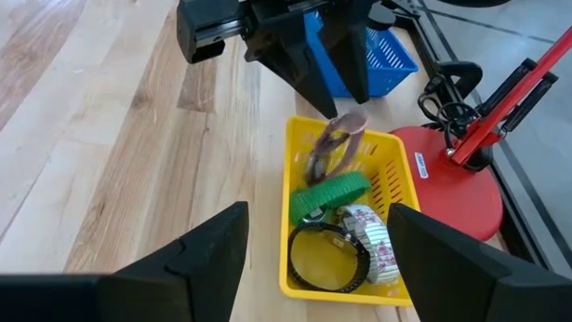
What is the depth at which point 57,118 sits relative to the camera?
27.9cm

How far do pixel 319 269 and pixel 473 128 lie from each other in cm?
19.2

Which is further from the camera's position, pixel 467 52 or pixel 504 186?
pixel 467 52

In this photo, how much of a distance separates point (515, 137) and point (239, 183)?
91.44 inches

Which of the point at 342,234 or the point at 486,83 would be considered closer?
the point at 342,234

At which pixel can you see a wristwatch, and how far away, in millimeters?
(370, 238), 235 millimeters

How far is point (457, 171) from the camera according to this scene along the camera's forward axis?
32.2 cm

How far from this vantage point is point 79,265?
8.44 inches

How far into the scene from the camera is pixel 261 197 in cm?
28.1

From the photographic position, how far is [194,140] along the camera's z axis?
0.992ft

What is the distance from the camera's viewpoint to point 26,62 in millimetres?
308

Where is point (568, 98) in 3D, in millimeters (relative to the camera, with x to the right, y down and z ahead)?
(2343, -520, 2453)

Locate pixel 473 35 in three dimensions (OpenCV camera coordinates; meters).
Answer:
(1.710, -1.139, 2.710)

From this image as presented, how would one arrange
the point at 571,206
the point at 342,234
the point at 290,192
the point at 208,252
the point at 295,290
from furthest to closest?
the point at 571,206 → the point at 290,192 → the point at 342,234 → the point at 295,290 → the point at 208,252

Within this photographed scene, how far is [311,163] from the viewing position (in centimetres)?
27.0

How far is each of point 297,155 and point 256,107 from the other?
89mm

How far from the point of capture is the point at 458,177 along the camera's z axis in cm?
31.8

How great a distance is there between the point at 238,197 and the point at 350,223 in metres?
0.102
